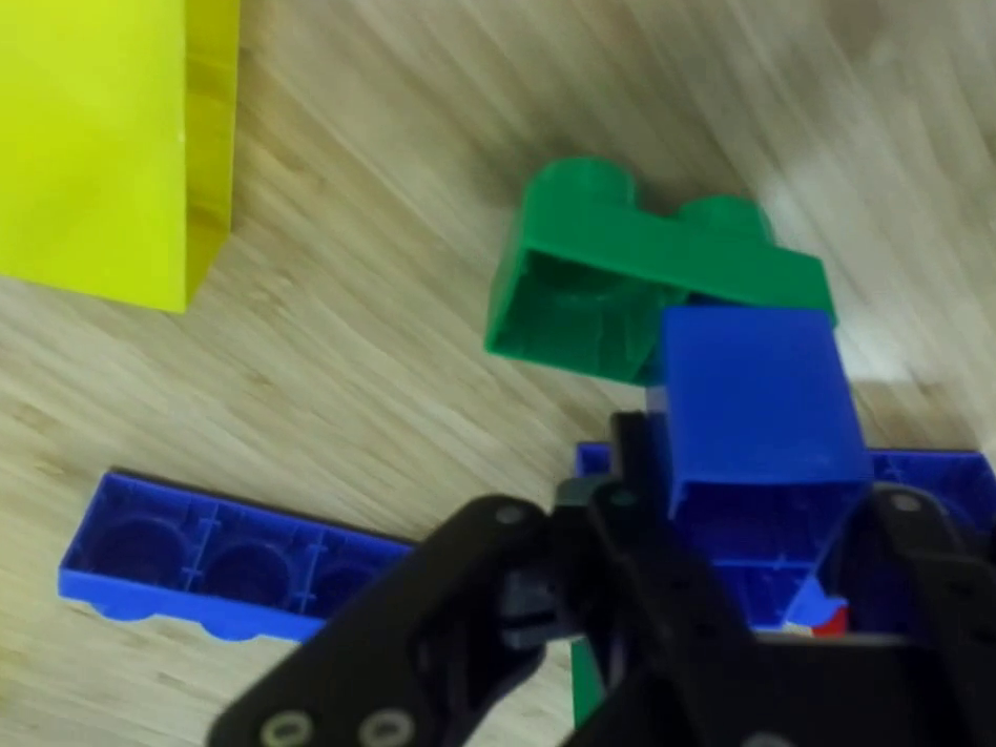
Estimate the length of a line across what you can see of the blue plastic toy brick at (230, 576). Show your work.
Physical size ≈ 4.1 cm
Edge pixels: (216, 636), (248, 505)
Size in the image = √((248 − 216)² + (636 − 505)²) = 135 px
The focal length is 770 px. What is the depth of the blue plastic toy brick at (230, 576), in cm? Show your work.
Distance from the camera = focal length × physical size / size in the image = 770 × 4.1 / 135 = 23.4 cm
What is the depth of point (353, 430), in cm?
22.4
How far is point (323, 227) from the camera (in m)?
0.178
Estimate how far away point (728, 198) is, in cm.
17.0
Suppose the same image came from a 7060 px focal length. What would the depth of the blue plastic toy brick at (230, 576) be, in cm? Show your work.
Distance from the camera = focal length × physical size / size in the image = 7060 × 4.1 / 135 = 214.4 cm
